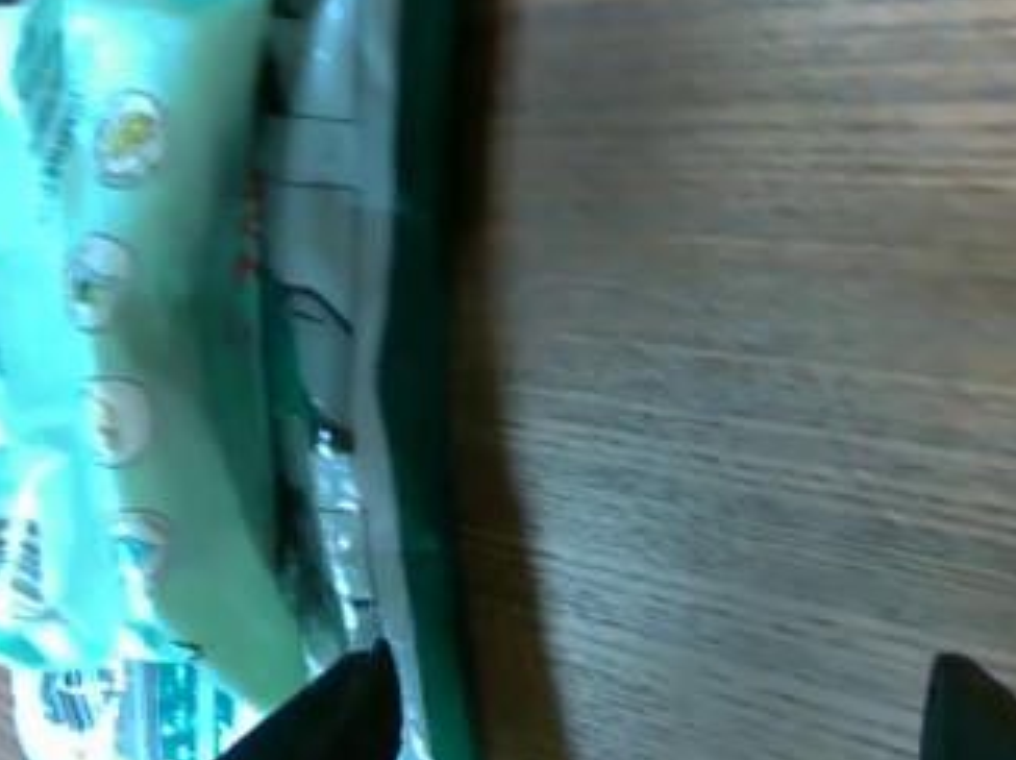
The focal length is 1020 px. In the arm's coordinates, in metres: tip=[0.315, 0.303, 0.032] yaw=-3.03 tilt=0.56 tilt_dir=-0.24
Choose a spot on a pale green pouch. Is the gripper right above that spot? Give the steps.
Pale green pouch: pixel (54, 111)
Going straight down, the gripper lands at: (827, 531)
Gap right in the image ≈ -0.094 m
Gap up in the image ≈ 0.053 m
Image right, in the arm's axes = (cos(yaw), sin(yaw)) = (cos(-3.03), sin(-3.03)) = (-0.994, -0.111)
Image up, in the arm's axes = (-sin(yaw), cos(yaw)) = (0.111, -0.994)
Move = gap right × image right + gap up × image up = -0.094 × (-0.994, -0.111) + 0.053 × (0.111, -0.994) = (0.099, -0.042) m
Target = tip + move = (0.315, 0.303) + (0.099, -0.042) = (0.414, 0.261) m
Distance to move = √(0.099² + (-0.042)²) = 0.108 m
Lined up (within 0.02 m)? 0.108 ≥ 0.02, so no
